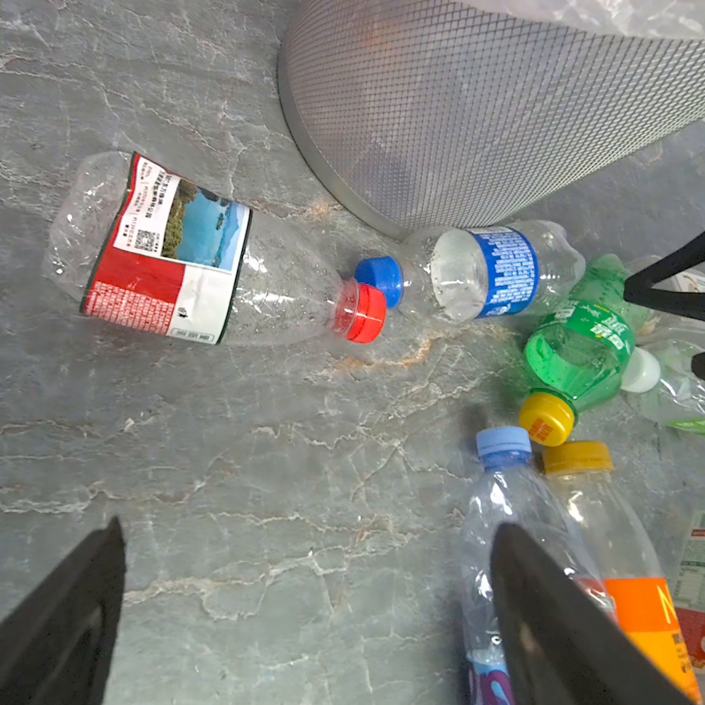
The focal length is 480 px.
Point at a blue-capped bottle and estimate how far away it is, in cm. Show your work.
Pixel: (460, 274)
Opposite edges: (467, 230), (473, 318)
Size in the image = √((473 − 467)² + (318 − 230)²) = 88 px
Real size ≈ 5.3 cm
Depth = focal length × real size / size in the image = 480 × 5.3 / 88 = 28.9 cm
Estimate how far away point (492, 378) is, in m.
0.35
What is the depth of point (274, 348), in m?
0.28
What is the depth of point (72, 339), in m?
0.23
